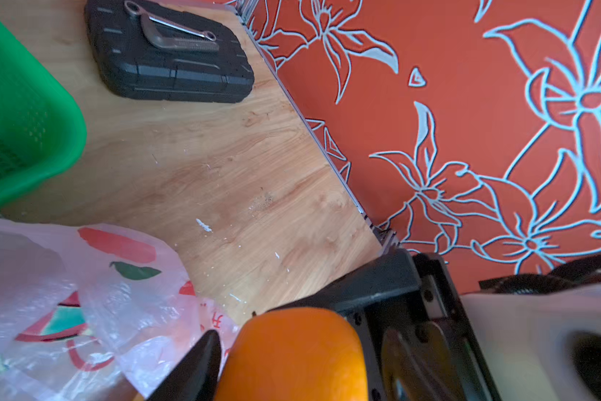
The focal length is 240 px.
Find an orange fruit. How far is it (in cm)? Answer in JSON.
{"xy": [293, 380], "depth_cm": 7.3}
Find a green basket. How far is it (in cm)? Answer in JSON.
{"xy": [15, 120], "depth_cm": 27.6}
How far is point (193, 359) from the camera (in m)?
0.076
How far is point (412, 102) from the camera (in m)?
0.563
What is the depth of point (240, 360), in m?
0.080
